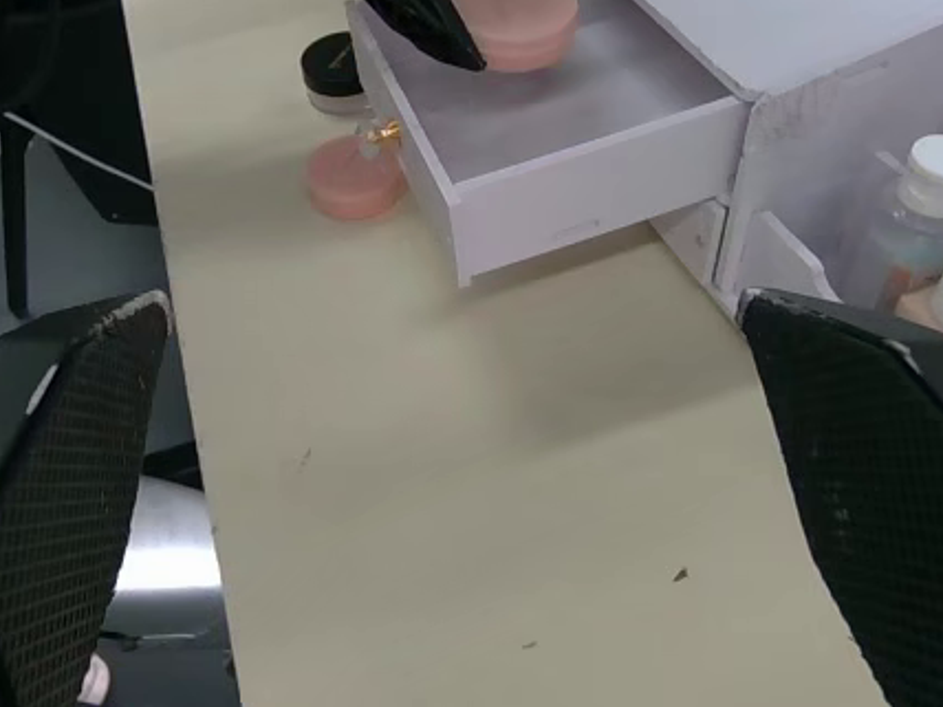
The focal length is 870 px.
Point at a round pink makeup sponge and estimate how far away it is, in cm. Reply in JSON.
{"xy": [521, 12], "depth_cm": 35.4}
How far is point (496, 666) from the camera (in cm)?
29.6
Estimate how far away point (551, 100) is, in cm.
39.0
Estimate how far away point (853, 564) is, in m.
0.081
